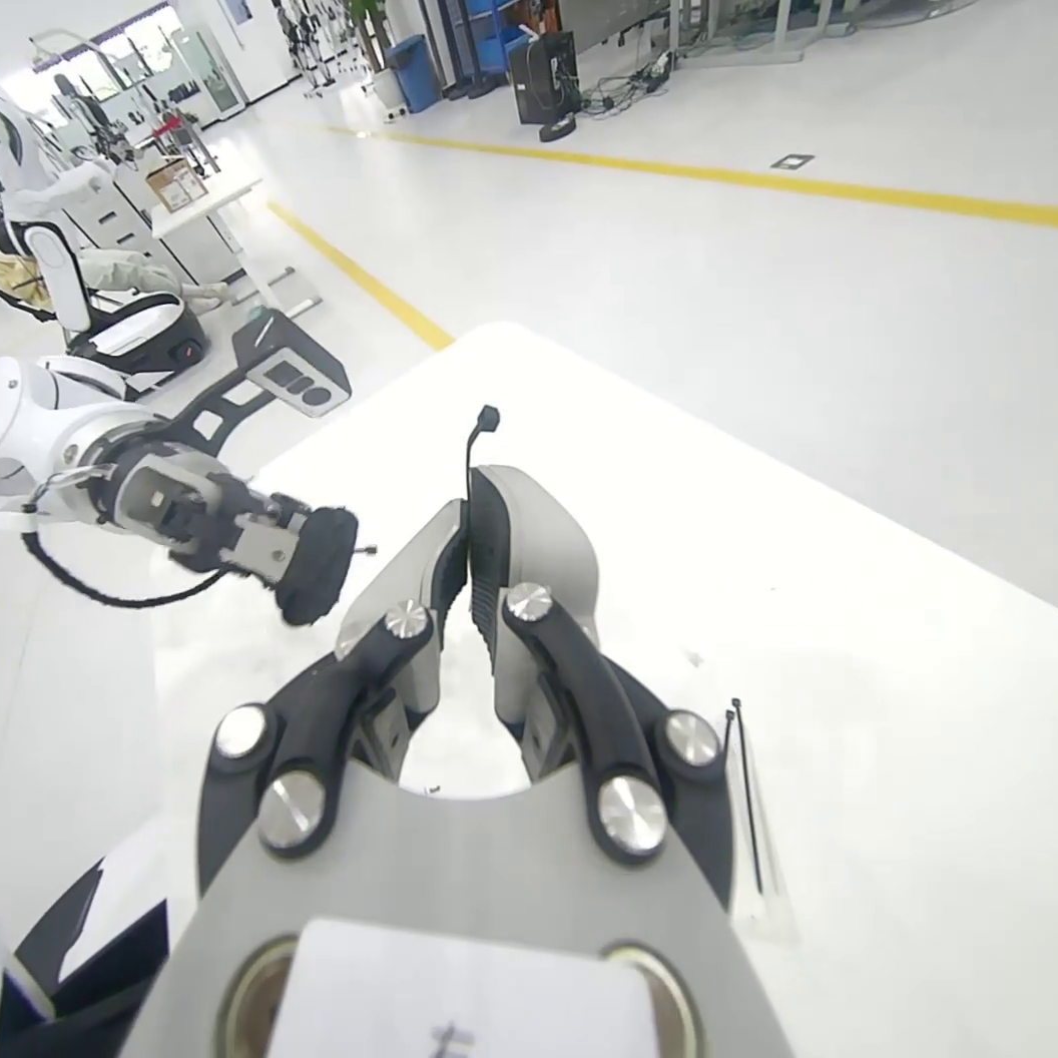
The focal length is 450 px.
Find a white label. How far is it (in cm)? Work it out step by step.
Location: (368, 990)
Opposite edges: (287, 988), (646, 988)
Apparent span = 646 − 287 = 359 px
Real span ≈ 3.7 cm
Depth = focal length × real span ÷ apparent span = 450 × 3.7 ÷ 359 = 4.6 cm
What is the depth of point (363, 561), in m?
0.46
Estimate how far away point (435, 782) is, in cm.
31.7
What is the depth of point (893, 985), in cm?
20.6
